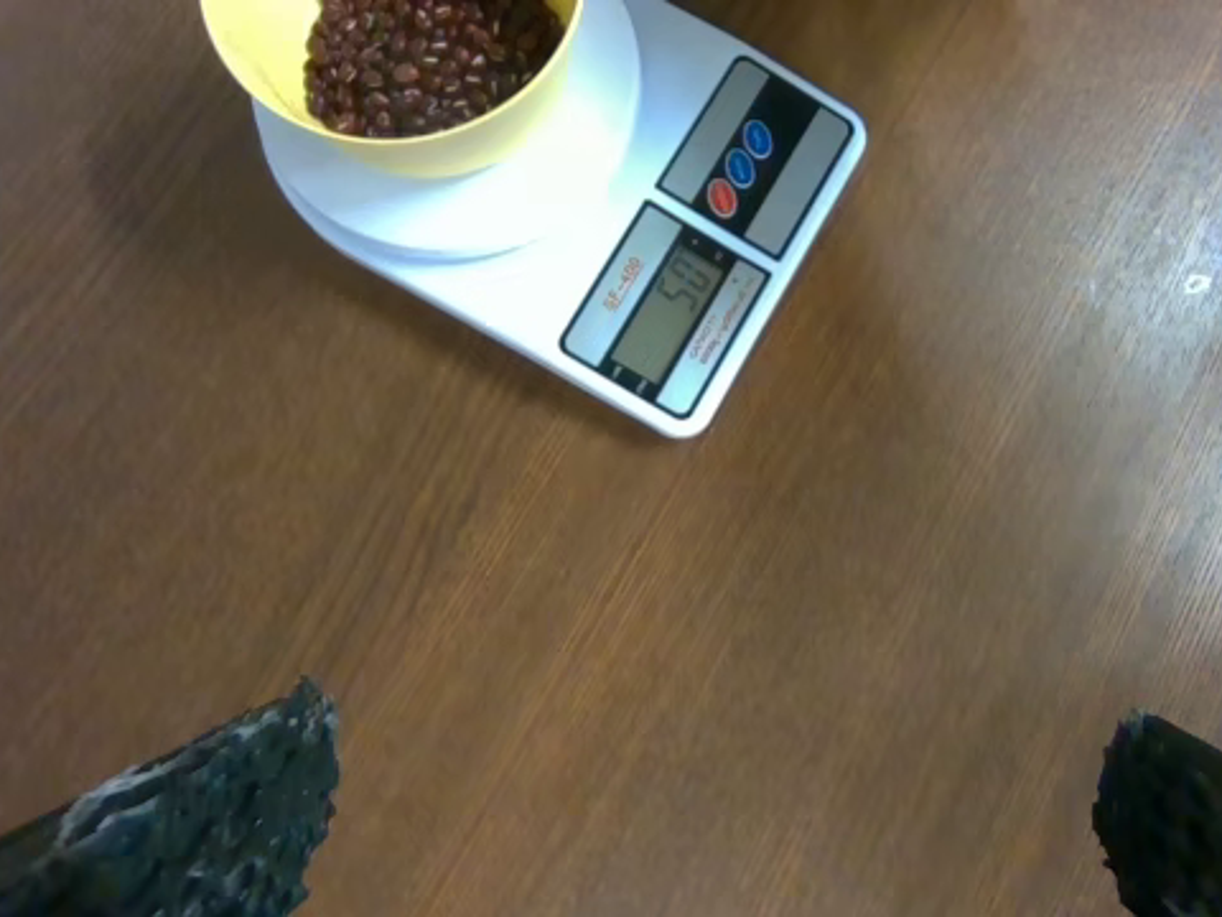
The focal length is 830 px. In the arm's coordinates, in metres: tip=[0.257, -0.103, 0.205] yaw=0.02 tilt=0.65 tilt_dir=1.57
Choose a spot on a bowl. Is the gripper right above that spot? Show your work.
Bowl: pixel (444, 151)
Going straight down, the gripper lands at: (717, 661)
Gap right in the image ≈ -0.089 m
Gap up in the image ≈ 0.161 m
Image right, in the arm's axes = (cos(yaw), sin(yaw)) = (cos(0.02), sin(0.02)) = (1.000, 0.020)
Image up, in the arm's axes = (-sin(yaw), cos(yaw)) = (-0.020, 1.000)
Move = gap right · image right + gap up · image up = -0.089 · (1.000, 0.020) + 0.161 · (-0.020, 1.000) = (-0.092, 0.159) m
New position = tip + move = (0.257, -0.103) + (-0.092, 0.159) = (0.165, 0.056) m
Distance to move = √((-0.092)² + 0.159²) = 0.184 m
Lined up (within 0.02 m)? 0.184 ≥ 0.02, so no
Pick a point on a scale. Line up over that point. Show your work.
Scale: pixel (609, 250)
Going straight down, the gripper lands at: (717, 661)
Gap right in the image ≈ -0.043 m
Gap up in the image ≈ 0.151 m
Image right, in the arm's axes = (cos(yaw), sin(yaw)) = (cos(0.02), sin(0.02)) = (1.000, 0.020)
Image up, in the arm's axes = (-sin(yaw), cos(yaw)) = (-0.020, 1.000)
Move = gap right · image right + gap up · image up = -0.043 · (1.000, 0.020) + 0.151 · (-0.020, 1.000) = (-0.046, 0.150) m
New position = tip + move = (0.257, -0.103) + (-0.046, 0.150) = (0.211, 0.047) m
Distance to move = √((-0.046)² + 0.150²) = 0.157 m
Lined up before moving (within 0.02 m)? 0.157 ≥ 0.02, so no
